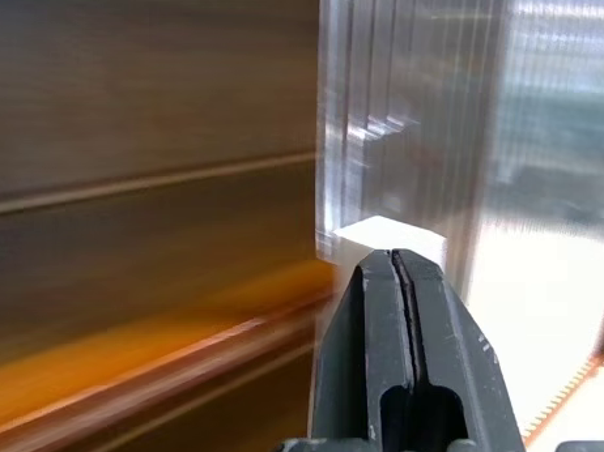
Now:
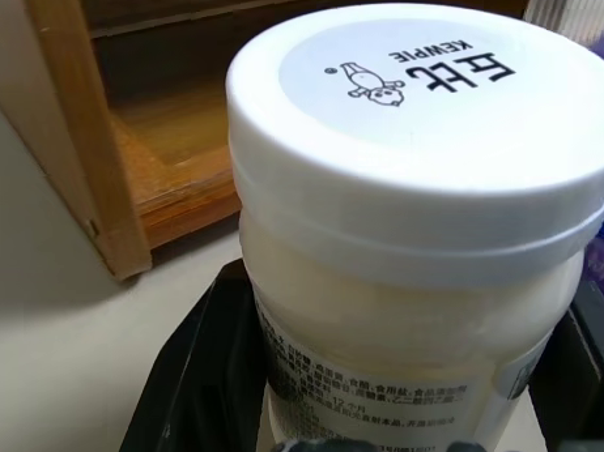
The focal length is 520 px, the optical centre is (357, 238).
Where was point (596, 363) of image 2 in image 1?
on the gripper
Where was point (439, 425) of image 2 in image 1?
out of view
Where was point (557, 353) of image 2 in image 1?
on the gripper
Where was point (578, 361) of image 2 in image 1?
on the gripper
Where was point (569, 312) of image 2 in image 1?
on the gripper
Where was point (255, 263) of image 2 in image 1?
out of view
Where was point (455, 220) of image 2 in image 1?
out of view
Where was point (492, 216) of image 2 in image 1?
out of view
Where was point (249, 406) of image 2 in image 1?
on the gripper
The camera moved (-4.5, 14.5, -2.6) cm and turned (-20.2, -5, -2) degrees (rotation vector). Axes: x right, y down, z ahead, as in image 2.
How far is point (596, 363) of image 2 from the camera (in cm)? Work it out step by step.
Match in image 1: it moves with the camera, so can't triangulate
Depth ≈ 7.0 cm
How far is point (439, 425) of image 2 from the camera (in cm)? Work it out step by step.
Match in image 1: out of view, so can't triangulate
Depth ≈ 7.4 cm
